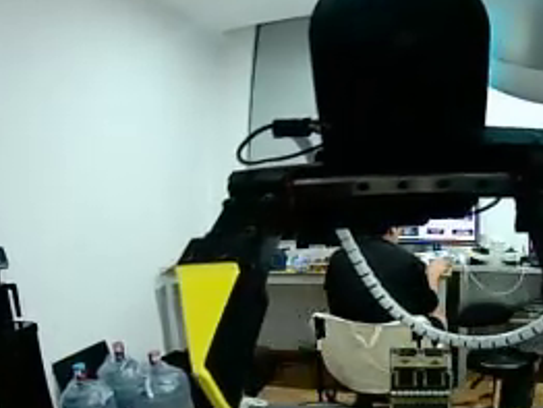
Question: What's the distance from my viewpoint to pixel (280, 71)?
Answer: 348.1 centimetres

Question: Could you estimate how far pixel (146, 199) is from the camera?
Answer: 274.2 centimetres

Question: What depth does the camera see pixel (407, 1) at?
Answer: 14.4 centimetres

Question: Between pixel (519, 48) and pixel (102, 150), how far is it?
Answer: 245.7 centimetres

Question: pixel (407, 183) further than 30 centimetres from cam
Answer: no

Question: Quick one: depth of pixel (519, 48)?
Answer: 25.9 centimetres

